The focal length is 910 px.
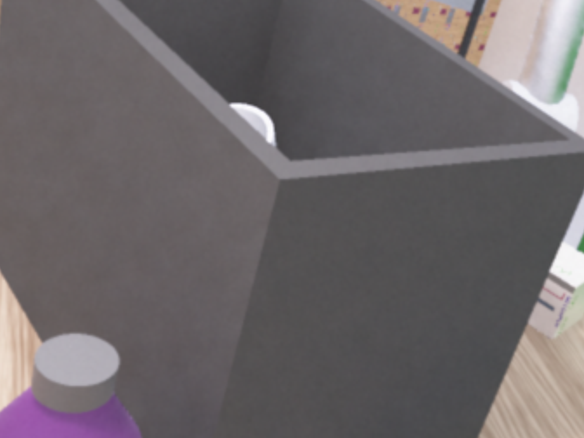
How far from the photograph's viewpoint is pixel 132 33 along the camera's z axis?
434mm

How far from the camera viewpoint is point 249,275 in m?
0.37

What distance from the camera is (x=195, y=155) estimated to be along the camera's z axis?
0.39 metres

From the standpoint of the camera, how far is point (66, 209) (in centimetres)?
51.9

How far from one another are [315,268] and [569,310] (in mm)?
373

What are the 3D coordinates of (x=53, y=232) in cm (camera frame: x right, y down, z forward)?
(-13.3, 0.7, 53.9)

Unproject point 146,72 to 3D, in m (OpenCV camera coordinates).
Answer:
(-0.064, -0.067, 0.423)

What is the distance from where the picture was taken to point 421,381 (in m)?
0.48

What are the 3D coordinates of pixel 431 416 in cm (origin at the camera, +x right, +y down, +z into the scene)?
(7.9, 11.1, 50.7)

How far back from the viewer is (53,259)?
544mm

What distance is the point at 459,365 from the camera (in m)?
0.49

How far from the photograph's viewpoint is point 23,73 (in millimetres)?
552

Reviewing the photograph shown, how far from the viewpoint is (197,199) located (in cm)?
39.7
